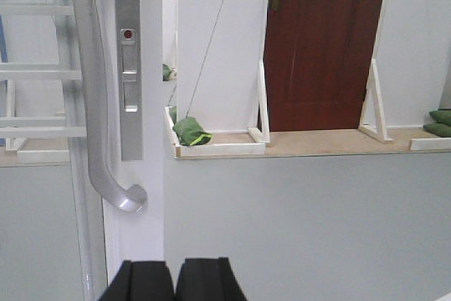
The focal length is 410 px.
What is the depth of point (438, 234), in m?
1.860
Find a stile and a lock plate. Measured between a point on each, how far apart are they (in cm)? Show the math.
Stile: at (151, 193), depth ≈ 53.0 cm
Lock plate: at (130, 80), depth ≈ 46.8 cm
Gap across the image ≈ 13.1 cm
Depth gap = 53.0 - 46.8 = 6.2 cm
Total distance = √(gap across the image² + depth gap²) = √(13.1² + 6.2²) = 14.5 cm
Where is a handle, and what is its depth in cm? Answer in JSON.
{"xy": [95, 151], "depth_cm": 44.9}
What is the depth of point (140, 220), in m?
0.547
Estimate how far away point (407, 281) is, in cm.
155.5
